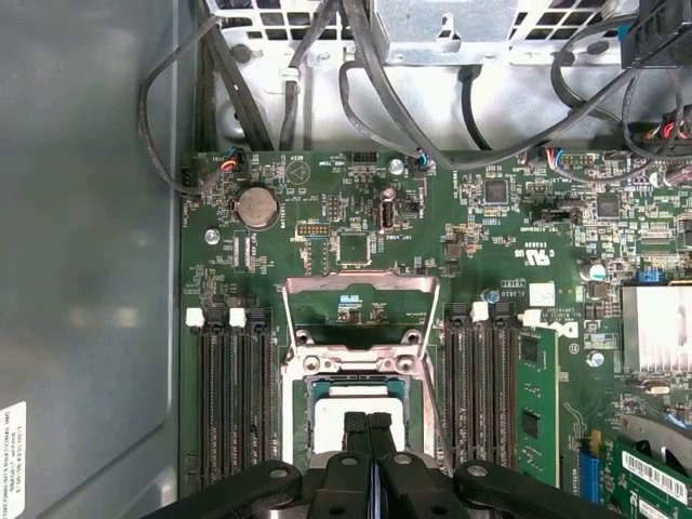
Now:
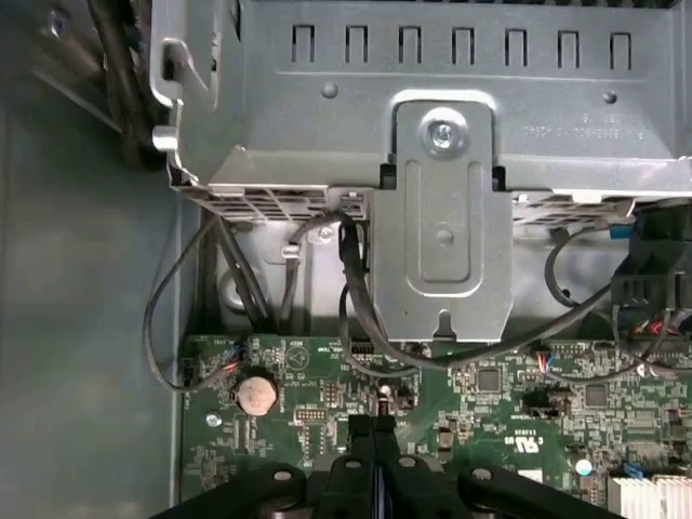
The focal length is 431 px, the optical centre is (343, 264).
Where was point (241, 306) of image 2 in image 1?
[240, 133]
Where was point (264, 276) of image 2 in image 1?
[263, 106]
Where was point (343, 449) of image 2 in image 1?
[347, 264]
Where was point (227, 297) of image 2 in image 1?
[226, 126]
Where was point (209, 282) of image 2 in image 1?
[207, 111]
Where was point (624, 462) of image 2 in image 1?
[639, 272]
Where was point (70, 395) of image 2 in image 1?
[59, 84]
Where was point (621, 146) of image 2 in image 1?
out of view
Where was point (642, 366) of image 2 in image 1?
[655, 175]
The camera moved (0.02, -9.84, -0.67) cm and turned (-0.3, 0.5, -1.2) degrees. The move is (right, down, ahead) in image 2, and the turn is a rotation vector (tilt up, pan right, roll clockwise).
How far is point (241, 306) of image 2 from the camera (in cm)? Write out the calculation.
Same point in image 1: (240, 133)
Lens distortion: small
Without the rotation = (240, 133) rotated by (0.3, -0.5, 1.2) degrees = (239, 128)
Disparity in y = 128 - 306 = -178 px
Pixels from centre = 128 - 264 = -136 px
Depth = (focal length · move down - pixels from centre · move ahead) / disparity = (431 · (-9.84) - (-136) · (-0.67)) / (-178) = (-4241.04 - 91.12) / (-178) = -4332.16 / (-178) = 24.3 cm
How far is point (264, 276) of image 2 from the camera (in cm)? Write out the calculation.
Same point in image 1: (263, 106)
Lens distortion: small
Without the rotation = (263, 106) rotated by (0.3, -0.5, 1.2) degrees = (262, 101)
Disparity in y = 101 - 276 = -175 px
Pixels from centre = 101 - 264 = -163 px
Depth = (focal length · move down - pixels from centre · move ahead) / disparity = (431 · (-9.84) - (-163) · (-0.67)) / (-175) = (-4241.04 - 109.21) / (-175) = -4350.25 / (-175) = 24.9 cm
